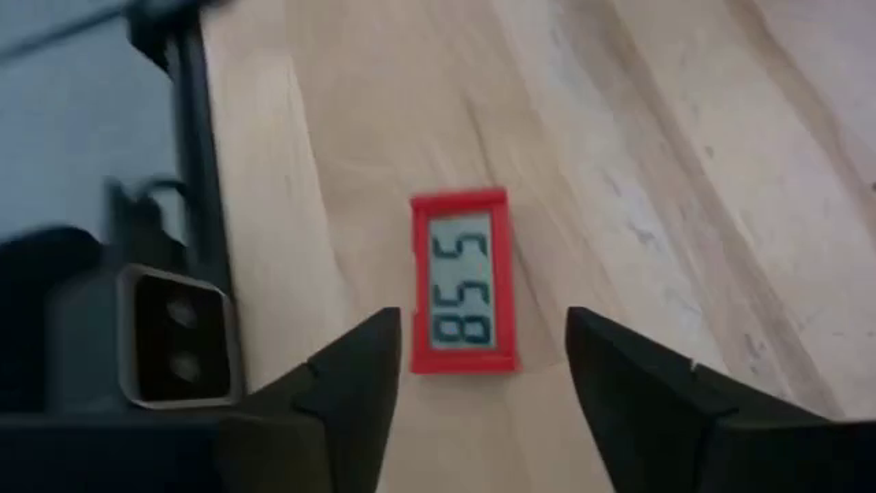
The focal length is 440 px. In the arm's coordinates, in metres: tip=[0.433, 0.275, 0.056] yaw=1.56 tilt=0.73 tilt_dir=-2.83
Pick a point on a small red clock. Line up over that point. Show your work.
Small red clock: pixel (463, 317)
Spot straight below the gripper: (498, 337)
Error right in the picture ≈ -0.011 m
Error up in the picture ≈ 0.007 m
Picture right, in the arm's axes = (cos(yaw), sin(yaw)) = (cos(1.56), sin(1.56)) = (0.011, 1.000)
Picture up, in the arm's axes = (-sin(yaw), cos(yaw)) = (-1.000, 0.011)
Move = error right * picture right + error up * picture up = -0.011 * (0.011, 1.000) + 0.007 * (-1.000, 0.011) = (-0.007, -0.011) m
New position = tip + move = (0.433, 0.275) + (-0.007, -0.011) = (0.426, 0.264) m
Length of the move = sqrt((-0.007)^2 + (-0.011)^2) = 0.013 m
Lined up already (within 0.02 m)? 0.013 < 0.02, so yes
